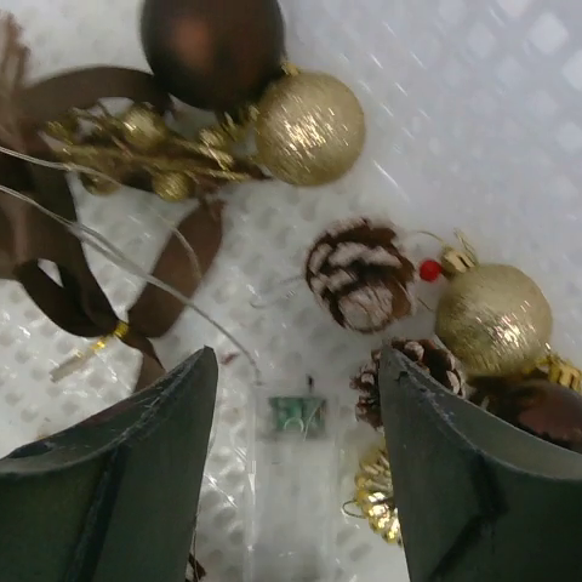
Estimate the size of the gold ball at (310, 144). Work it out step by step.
Physical span ≈ 3.5 cm
Opposite edges: (310, 73), (310, 184)
Span in the image = 184 - 73 = 111 px
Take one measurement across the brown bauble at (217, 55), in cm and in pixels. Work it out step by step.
Physical span ≈ 4.3 cm
Opposite edges: (146, 55), (281, 55)
Span in the image = 281 - 146 = 135 px
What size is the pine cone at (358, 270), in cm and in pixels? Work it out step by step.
Physical span ≈ 3.7 cm
Opposite edges: (333, 226), (389, 324)
Span in the image = √((389 - 333)² + (324 - 226)²) = 113 px
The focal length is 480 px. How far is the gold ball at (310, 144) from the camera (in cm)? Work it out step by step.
Depth = focal length · physical span / span in the image = 480 · 3.5 / 111 = 15.1 cm
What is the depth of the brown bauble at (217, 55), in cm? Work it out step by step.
Depth = focal length · physical span / span in the image = 480 · 4.3 / 135 = 15.3 cm
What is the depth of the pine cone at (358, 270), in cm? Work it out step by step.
Depth = focal length · physical span / span in the image = 480 · 3.7 / 113 = 15.7 cm
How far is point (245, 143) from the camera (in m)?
0.178
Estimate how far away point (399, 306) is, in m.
0.155
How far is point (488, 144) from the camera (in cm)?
13.7
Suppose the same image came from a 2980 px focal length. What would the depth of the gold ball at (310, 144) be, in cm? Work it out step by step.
Depth = focal length · physical span / span in the image = 2980 · 3.5 / 111 = 94.0 cm
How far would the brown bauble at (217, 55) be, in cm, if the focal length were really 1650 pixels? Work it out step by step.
Depth = focal length · physical span / span in the image = 1650 · 4.3 / 135 = 52.6 cm
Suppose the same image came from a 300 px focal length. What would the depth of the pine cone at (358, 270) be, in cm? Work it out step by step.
Depth = focal length · physical span / span in the image = 300 · 3.7 / 113 = 9.8 cm
